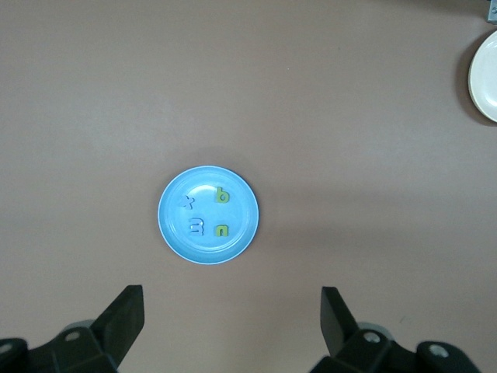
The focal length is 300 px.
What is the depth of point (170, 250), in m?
0.63
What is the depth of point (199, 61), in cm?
59.2
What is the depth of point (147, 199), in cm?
61.4
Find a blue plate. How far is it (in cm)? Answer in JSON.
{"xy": [207, 215], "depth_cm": 61.8}
